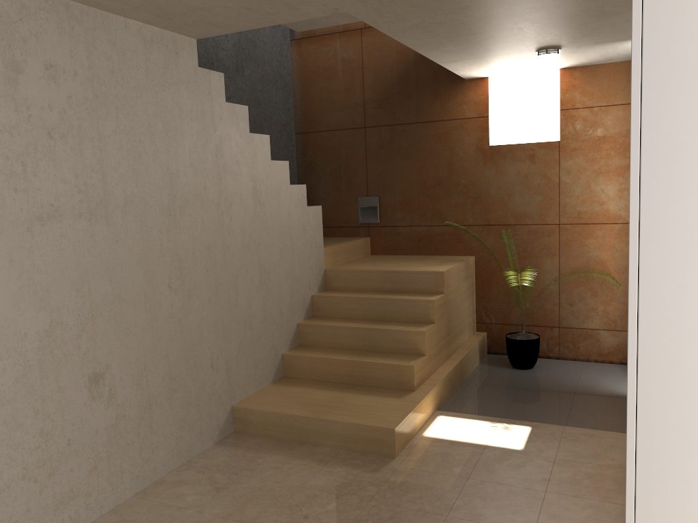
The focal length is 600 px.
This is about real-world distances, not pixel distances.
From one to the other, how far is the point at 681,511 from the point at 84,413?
255 centimetres

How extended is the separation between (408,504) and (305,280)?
7.33 ft

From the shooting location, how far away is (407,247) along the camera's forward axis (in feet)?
19.3

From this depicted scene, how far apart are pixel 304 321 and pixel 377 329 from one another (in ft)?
2.14

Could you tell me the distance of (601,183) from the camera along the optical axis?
507 cm

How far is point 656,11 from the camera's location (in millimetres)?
1310

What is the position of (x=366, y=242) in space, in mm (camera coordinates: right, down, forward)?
(171, -185, 5956)

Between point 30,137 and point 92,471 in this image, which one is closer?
point 30,137

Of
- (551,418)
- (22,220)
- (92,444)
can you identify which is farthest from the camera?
(551,418)

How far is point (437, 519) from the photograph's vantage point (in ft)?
9.36

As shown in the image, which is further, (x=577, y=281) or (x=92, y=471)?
(x=577, y=281)

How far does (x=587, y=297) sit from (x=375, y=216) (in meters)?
2.09

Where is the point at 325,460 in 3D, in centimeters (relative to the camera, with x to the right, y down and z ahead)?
(-14, 116, 354)

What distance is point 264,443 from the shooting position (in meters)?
3.80

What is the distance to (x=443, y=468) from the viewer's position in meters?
3.36

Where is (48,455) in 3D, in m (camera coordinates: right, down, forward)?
(-1.36, 0.88, 2.74)

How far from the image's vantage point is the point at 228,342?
395cm

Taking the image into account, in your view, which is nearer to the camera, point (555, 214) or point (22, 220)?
point (22, 220)

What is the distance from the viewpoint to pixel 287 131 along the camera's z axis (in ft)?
20.0

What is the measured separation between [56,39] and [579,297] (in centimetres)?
438

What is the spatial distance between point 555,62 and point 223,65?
273 centimetres

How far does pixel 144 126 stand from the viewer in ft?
10.7

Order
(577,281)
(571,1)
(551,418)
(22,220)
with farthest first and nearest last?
(577,281), (551,418), (571,1), (22,220)
